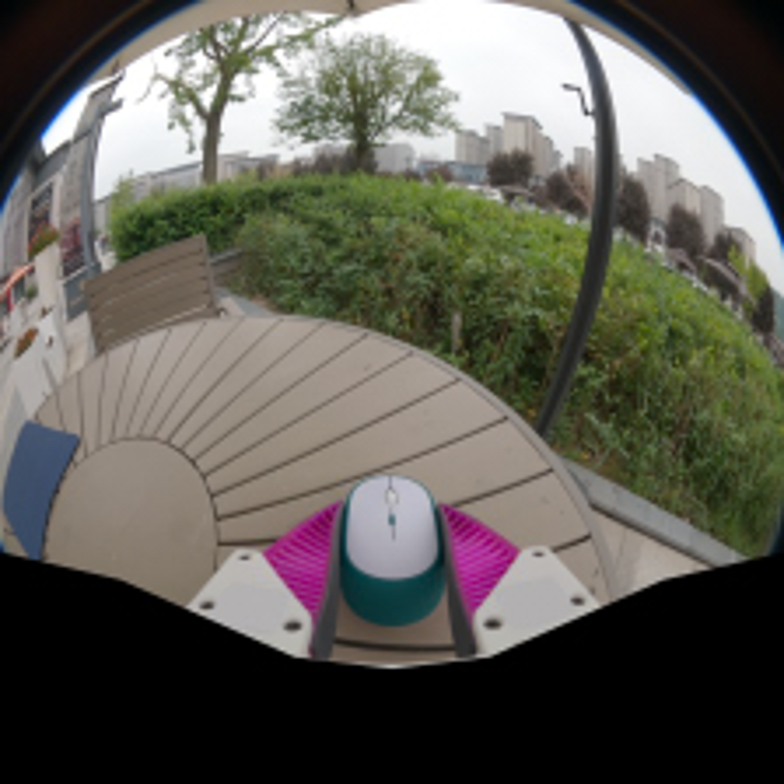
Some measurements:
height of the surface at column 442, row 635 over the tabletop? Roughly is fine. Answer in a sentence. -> Relative to the tabletop, the height of the surface at column 442, row 635 is 0 millimeters.
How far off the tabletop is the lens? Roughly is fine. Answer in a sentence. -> The camera is 188 millimeters above the tabletop.
